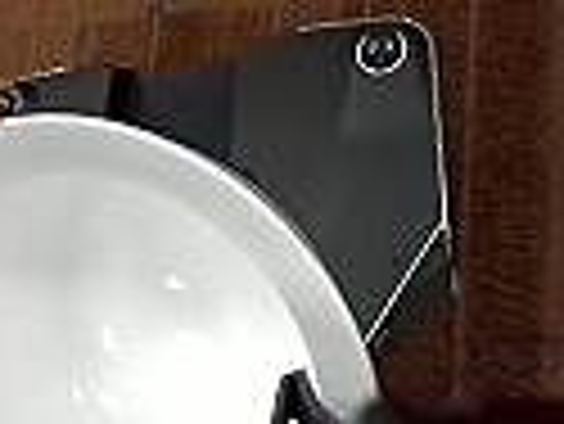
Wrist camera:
The depth of pixel (74, 268) is 6.2 in.
The depth of pixel (543, 124) is 26.2 in.
The depth of pixel (196, 56) is 33.1 in.
The depth of pixel (309, 87) is 18.1 in.
The depth of pixel (268, 83) is 18.8 in.
